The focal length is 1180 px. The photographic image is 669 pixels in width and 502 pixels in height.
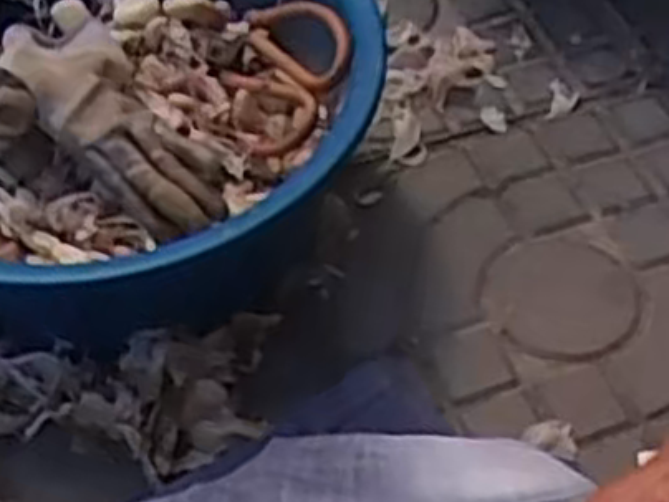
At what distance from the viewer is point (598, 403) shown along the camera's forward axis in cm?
67.8

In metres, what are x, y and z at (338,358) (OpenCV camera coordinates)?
(0.002, 0.065, 0.707)

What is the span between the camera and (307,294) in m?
0.732

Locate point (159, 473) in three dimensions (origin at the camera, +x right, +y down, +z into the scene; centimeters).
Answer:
(-9.9, 12.5, 65.3)

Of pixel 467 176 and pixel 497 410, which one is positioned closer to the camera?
pixel 497 410

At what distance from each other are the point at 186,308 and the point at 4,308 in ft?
0.352

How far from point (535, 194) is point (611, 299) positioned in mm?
90

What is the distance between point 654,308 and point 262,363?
0.237 meters

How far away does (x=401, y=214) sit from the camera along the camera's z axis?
770 mm

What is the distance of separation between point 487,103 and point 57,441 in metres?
0.368

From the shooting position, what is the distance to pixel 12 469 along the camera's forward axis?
66.3cm

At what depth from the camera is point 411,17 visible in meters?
0.865

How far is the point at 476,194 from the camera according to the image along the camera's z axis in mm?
776

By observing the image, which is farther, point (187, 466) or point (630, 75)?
point (630, 75)

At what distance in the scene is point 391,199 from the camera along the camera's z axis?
77.7 cm

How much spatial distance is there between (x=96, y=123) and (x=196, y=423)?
17.8 cm

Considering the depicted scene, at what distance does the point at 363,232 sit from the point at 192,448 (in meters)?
0.185

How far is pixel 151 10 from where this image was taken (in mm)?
790

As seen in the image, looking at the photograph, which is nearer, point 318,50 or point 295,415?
point 295,415

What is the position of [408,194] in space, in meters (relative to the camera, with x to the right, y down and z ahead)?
(0.048, -0.036, 0.779)

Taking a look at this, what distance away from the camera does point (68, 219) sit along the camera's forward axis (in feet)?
2.216
